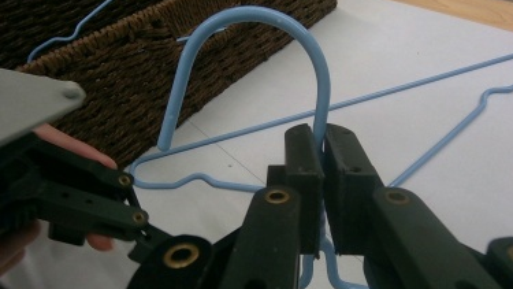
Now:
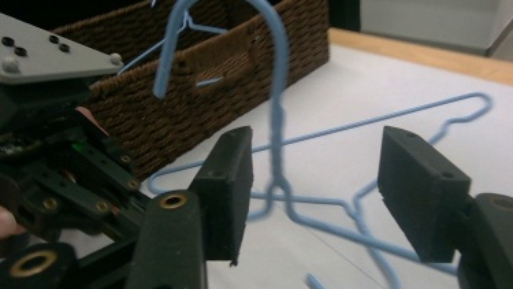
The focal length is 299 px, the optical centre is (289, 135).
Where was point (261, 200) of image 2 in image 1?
hidden
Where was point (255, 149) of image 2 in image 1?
[256, 129]
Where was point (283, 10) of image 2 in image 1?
out of view
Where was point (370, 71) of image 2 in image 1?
[387, 23]
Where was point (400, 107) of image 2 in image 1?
[427, 72]
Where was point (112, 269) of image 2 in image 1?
on the gripper
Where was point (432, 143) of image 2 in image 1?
[470, 120]
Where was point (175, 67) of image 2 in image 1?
[148, 29]
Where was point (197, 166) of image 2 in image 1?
[187, 150]
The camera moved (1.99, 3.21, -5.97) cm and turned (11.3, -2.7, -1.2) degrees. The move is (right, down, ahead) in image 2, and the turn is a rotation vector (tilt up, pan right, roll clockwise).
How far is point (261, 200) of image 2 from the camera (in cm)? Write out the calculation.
Same point in image 1: hidden, so can't triangulate
Estimated depth ≈ 28.3 cm
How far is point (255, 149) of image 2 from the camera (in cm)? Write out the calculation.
Same point in image 1: (256, 129)
Lens distortion: small
Corrected for the turn = (256, 129) rotated by (-11.3, 2.7, 1.2) degrees = (269, 188)
Disparity in y = 188 − 149 = 39 px
Pixels from centre = 188 − 135 = 53 px
Depth = (focal length × move down − pixels from centre × move ahead) ÷ disparity = (299 × 3.21 − 53 × (-5.97)) ÷ 39 = (959.79 − (-316.41)) ÷ 39 = 1276.2 ÷ 39 = 32.7 cm
